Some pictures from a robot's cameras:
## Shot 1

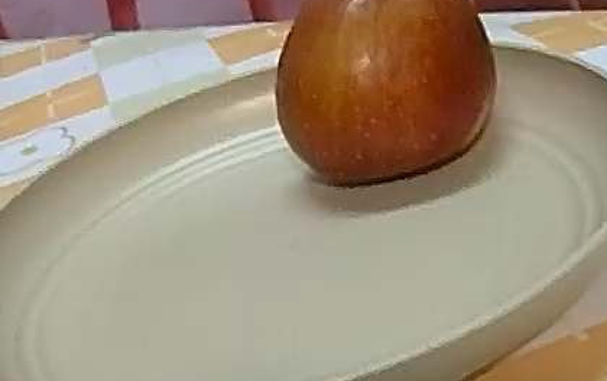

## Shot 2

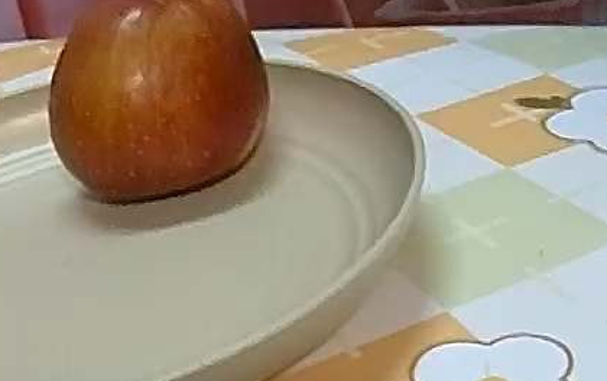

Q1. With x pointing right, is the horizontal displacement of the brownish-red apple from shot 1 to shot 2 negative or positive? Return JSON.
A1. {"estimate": "negative"}

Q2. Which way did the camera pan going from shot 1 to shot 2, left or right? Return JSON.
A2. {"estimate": "right"}

